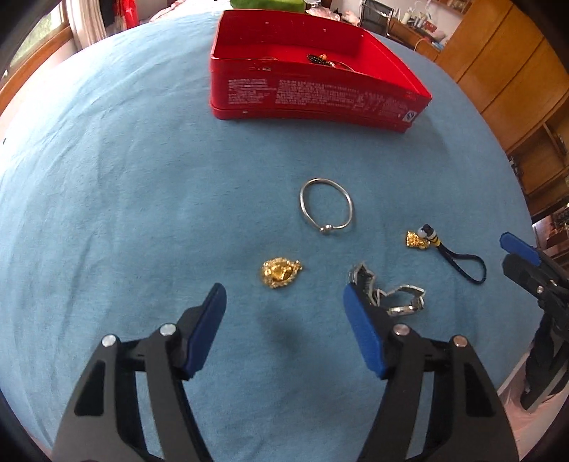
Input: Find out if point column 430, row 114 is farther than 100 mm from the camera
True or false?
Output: true
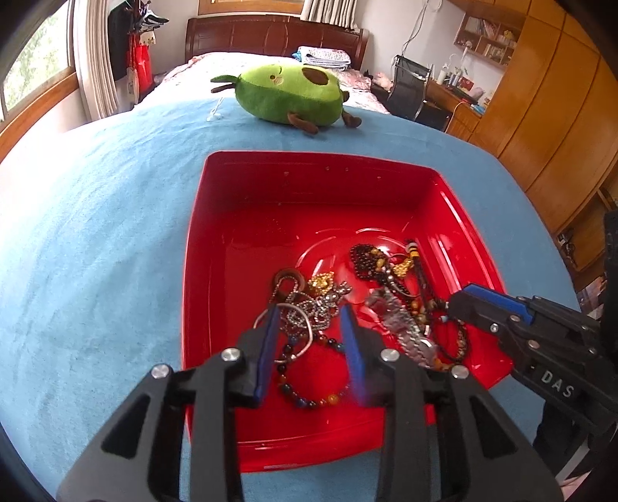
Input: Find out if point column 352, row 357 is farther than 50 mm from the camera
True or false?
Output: true
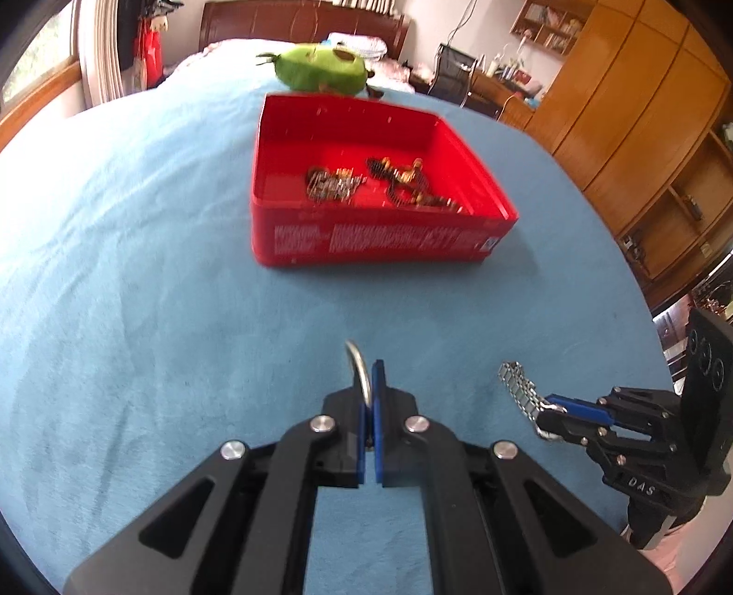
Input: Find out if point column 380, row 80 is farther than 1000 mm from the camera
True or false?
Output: true
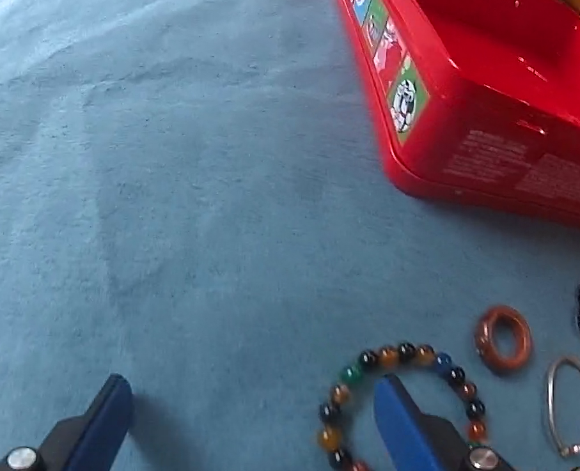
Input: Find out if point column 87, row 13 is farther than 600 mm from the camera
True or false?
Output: false
